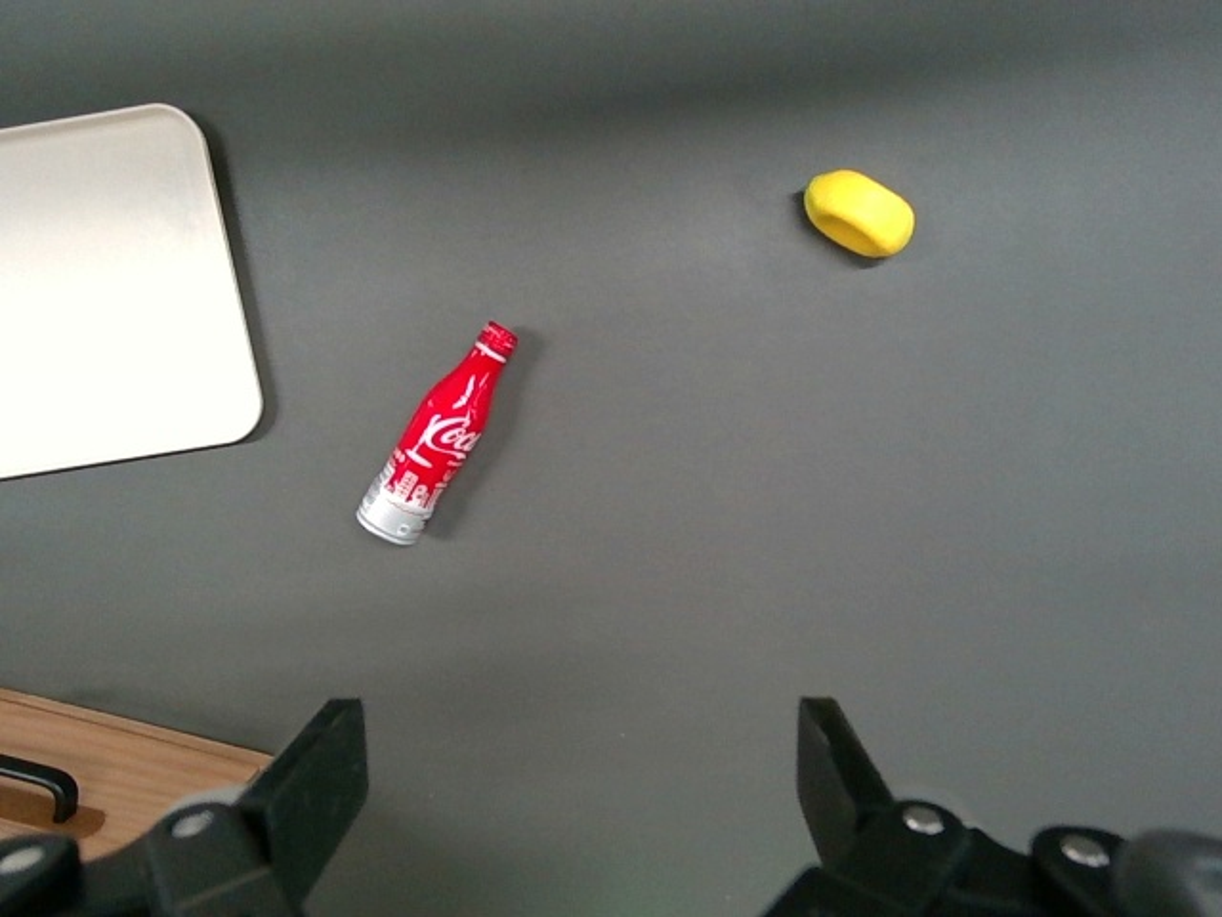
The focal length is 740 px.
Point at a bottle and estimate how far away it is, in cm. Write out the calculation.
Location: (443, 430)
Opposite edges: (380, 536), (504, 329)
Apparent size = √((504 − 380)² + (536 − 329)²) = 241 px
Real size ≈ 19.2 cm
Depth = focal length × real size ÷ apparent size = 740 × 19.2 ÷ 241 = 59.0 cm
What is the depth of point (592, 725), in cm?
63.6
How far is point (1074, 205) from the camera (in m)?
0.583
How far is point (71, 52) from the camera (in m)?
0.578
